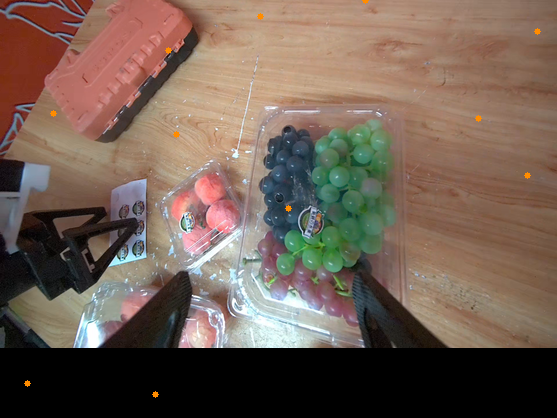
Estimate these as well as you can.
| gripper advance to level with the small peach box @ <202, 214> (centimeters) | 13.7 |
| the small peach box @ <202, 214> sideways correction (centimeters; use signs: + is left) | 9.3 |
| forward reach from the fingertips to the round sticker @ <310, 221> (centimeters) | 6.8 |
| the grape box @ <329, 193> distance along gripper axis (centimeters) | 9.7 |
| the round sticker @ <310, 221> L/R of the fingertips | right |
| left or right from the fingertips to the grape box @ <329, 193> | right |
